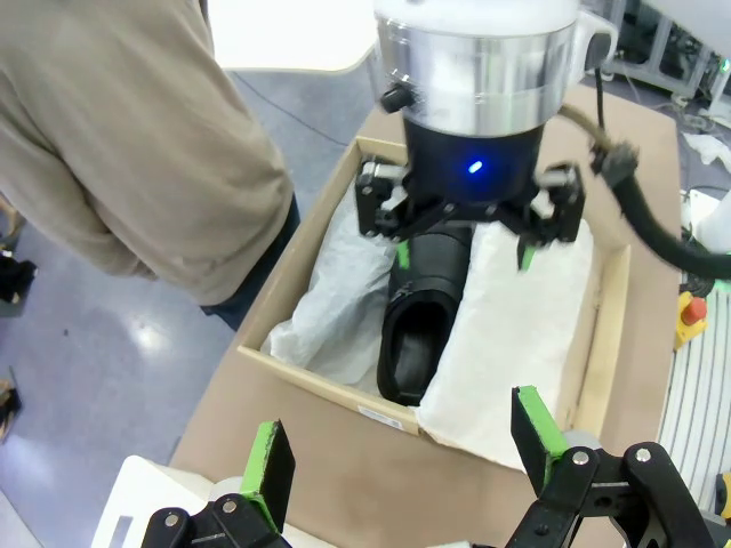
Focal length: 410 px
Q1. What margin of depth does point (97, 323) have over point (490, 370)?
A: 10.2 inches
B: 31.0 inches
C: 17.8 inches
D: 54.1 inches
A1. D

Q2. Let me know the depth of point (63, 110).
A: 4.8 inches
B: 14.6 inches
C: 8.3 inches
A2. B

Q3. From where the camera stands, is point (210, 203) or point (131, 308) closer?
A: point (210, 203)
B: point (131, 308)
A3. A

Q4. Check: point (370, 198) nearer than 4.4 inches to camera?
A: Yes
B: No
A4. B

Q5. Any idea how far point (490, 370) is from point (97, 323)?
A: 79.7 inches
B: 113.3 inches
A5. A

Q6. How far away does point (395, 280) sit from the point where this was shot?
A: 19.0 inches
B: 30.2 inches
A6. A

